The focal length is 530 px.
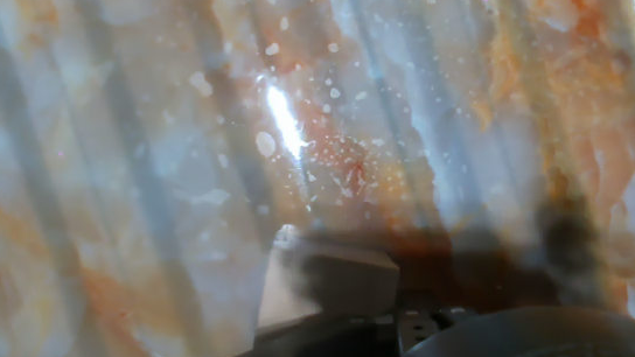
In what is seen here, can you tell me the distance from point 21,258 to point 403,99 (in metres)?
0.184

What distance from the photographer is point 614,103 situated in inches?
9.60

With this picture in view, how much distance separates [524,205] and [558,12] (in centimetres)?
9.1

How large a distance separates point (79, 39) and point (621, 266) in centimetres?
26.7

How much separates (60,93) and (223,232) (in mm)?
95

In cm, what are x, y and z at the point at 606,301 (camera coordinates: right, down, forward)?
(13.4, 5.7, 24.3)

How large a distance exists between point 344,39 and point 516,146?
9.3 centimetres

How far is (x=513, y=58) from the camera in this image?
0.243m

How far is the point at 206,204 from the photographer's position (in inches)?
9.38

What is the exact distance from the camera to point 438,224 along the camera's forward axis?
0.241m

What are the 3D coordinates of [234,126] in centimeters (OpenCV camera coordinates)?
(-3.8, -2.3, 23.9)

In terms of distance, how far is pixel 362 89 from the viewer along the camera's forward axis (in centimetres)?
24.1

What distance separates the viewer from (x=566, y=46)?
0.243 m

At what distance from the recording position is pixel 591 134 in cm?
24.3

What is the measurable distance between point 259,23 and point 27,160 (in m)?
0.119

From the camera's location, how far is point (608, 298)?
0.799 ft

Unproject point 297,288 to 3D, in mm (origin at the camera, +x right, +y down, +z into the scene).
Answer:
(-7, 40, 193)

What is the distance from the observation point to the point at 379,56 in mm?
241
